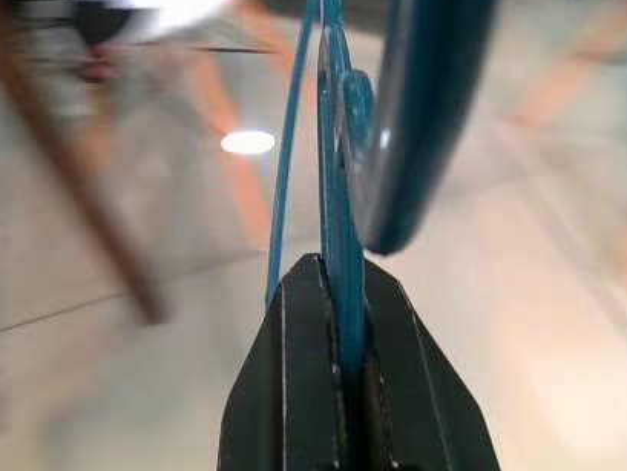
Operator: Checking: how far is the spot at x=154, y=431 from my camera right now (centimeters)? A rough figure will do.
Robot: From where the picture was taken, the spot at x=154, y=431 is about 83cm away.
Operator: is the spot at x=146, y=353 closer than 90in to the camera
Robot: Yes.
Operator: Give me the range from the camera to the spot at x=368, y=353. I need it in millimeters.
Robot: The estimated depth of the spot at x=368, y=353 from the camera is 79mm.
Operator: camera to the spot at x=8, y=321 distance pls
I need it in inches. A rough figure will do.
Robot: The estimated depth of the spot at x=8, y=321 from the camera is 36in.
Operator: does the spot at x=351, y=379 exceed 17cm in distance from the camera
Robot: No.
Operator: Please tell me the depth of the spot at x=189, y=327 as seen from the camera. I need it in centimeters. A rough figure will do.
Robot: In camera coordinates, the spot at x=189, y=327 has a depth of 90cm.
